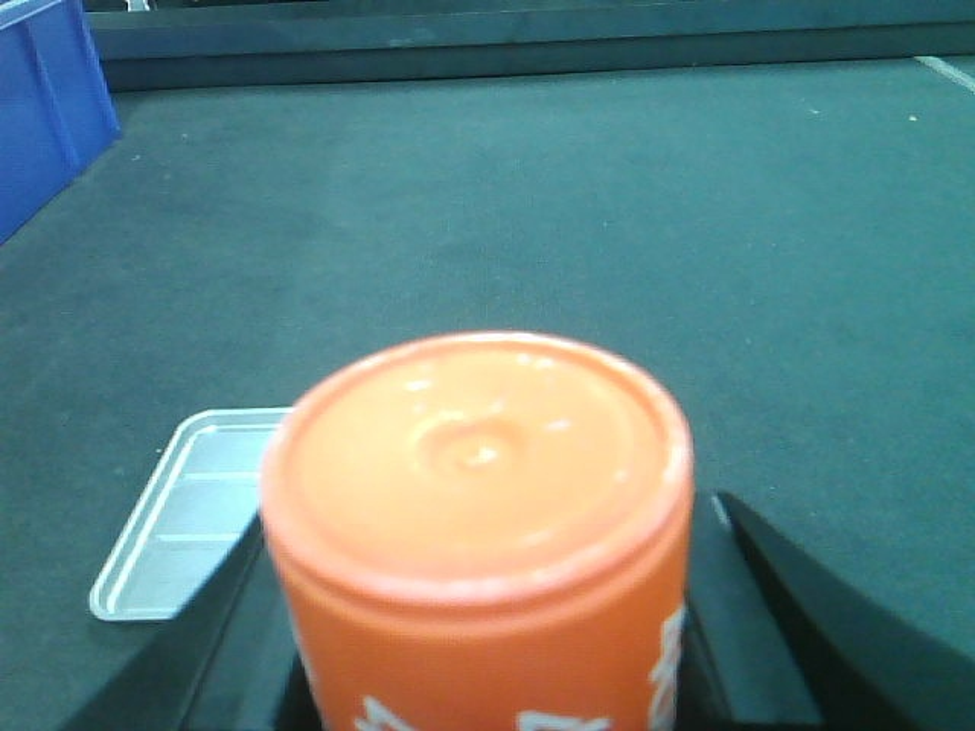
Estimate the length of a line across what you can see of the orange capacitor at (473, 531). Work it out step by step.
Actual size ≈ 4.1 cm
Edges: (265, 531), (689, 531)
Size in pixels = 689 - 265 = 424 px
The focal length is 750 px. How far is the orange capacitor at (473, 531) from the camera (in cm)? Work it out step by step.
Distance from the camera = focal length × actual size / size in pixels = 750 × 4.1 / 424 = 7.3 cm
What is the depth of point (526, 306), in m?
0.557
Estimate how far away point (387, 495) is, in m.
0.074
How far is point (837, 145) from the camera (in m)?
0.762
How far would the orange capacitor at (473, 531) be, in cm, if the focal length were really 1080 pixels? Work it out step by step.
Distance from the camera = focal length × actual size / size in pixels = 1080 × 4.1 / 424 = 10.4 cm
